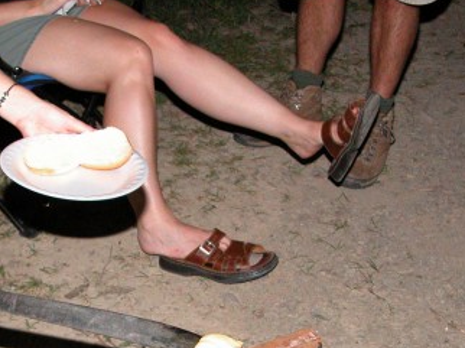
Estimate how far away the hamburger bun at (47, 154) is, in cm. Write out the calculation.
Edge pixels: (22, 155), (79, 155)
Real size ~ 16.0 cm
Size in the image = 79 - 22 = 57 px
Focal length ~ 880 px
Depth = focal length * real size / size in the image = 880 * 16.0 / 57 = 247.0 cm
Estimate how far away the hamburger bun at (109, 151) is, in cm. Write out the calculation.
Edge pixels: (79, 148), (133, 148)
Real size ~ 15.3 cm
Size in the image = 133 - 79 = 54 px
Depth = focal length * real size / size in the image = 880 * 15.3 / 54 = 249.3 cm
